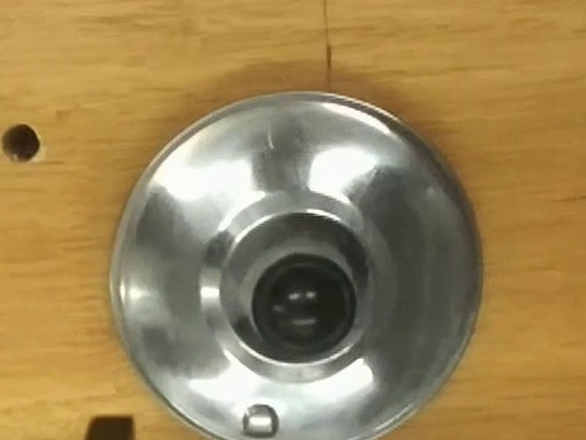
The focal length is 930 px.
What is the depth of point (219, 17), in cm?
23.2
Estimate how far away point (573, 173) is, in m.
0.243
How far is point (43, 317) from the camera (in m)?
0.252
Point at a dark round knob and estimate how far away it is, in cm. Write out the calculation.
Location: (303, 308)
Edge pixels: (252, 307), (355, 307)
Span in pixels = 355 − 252 = 103 px
Real span ≈ 2.6 cm
Distance = focal length × real span / span in pixels = 930 × 2.6 / 103 = 23.5 cm
